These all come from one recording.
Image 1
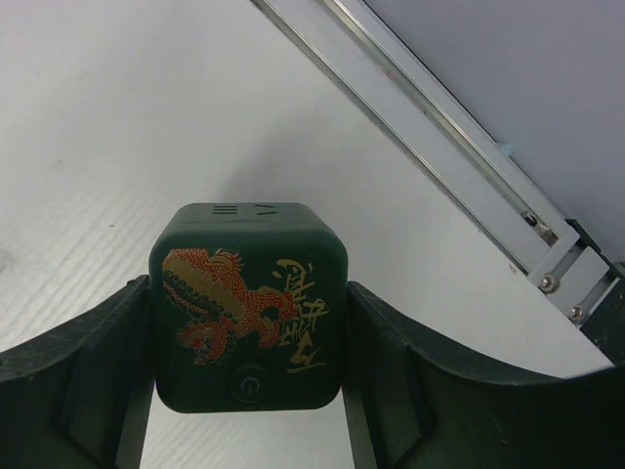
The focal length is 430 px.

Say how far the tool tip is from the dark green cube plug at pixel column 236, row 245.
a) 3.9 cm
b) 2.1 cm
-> a) 3.9 cm
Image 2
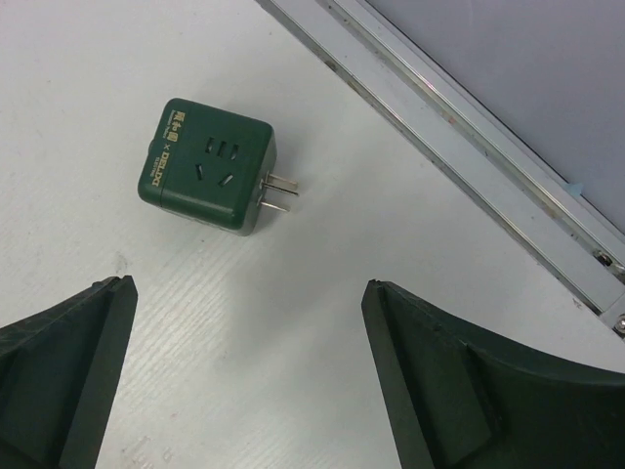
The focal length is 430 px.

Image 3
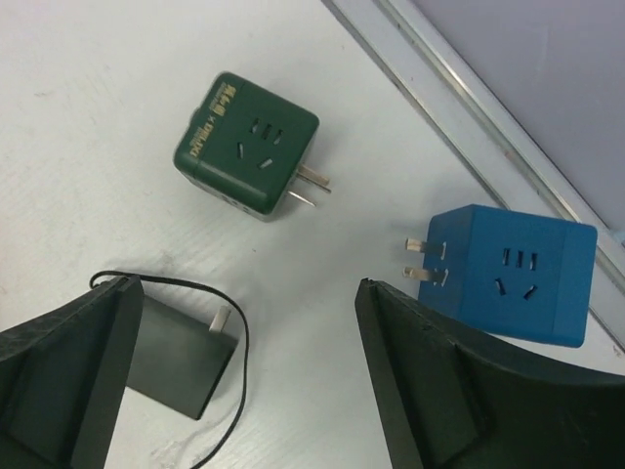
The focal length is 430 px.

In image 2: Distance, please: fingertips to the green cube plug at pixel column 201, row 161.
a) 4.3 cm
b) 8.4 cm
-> b) 8.4 cm
